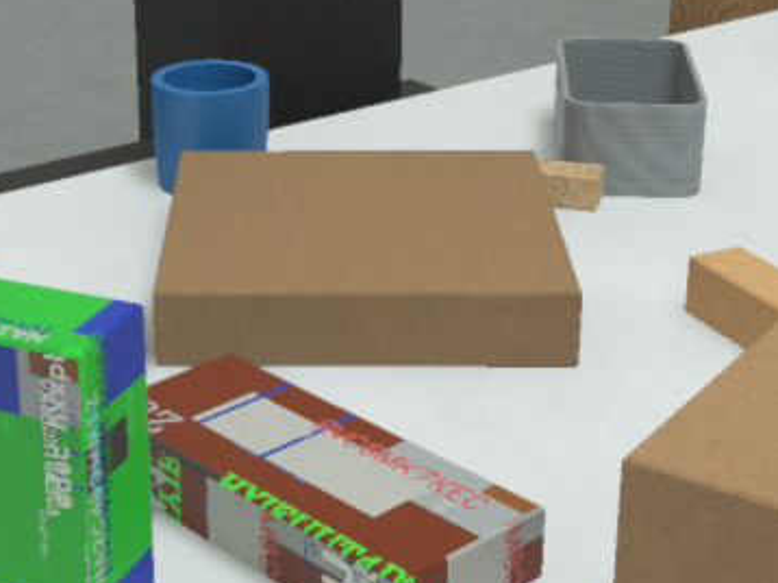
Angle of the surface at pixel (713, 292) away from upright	0°
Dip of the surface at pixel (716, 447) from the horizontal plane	0°
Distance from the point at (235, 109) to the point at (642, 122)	14 centimeters
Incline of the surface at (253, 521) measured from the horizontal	90°
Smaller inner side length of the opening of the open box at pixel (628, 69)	5 centimeters
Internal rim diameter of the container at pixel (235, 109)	3 centimeters
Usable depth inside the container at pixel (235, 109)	4 centimeters
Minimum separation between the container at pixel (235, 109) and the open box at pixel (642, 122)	10 centimeters
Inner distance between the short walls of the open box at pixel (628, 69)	8 centimeters
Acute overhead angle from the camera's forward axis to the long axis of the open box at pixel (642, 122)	3°
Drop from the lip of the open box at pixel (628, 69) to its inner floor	3 centimeters
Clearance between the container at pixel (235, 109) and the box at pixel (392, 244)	1 centimeter
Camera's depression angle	24°
